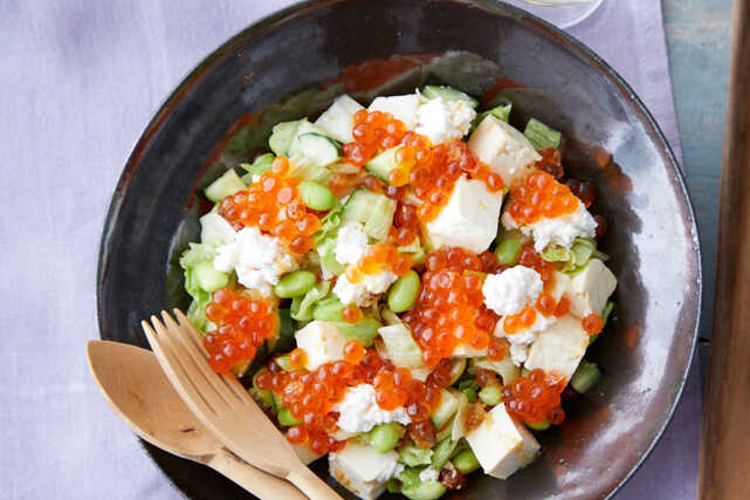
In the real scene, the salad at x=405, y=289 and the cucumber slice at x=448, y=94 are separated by 8.9 cm, point to point.
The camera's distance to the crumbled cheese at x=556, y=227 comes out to 50.8 cm.
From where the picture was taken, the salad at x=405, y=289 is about 50.4 cm away.
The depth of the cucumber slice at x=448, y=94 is 53.0 cm.
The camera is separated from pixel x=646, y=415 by 50.9 cm.
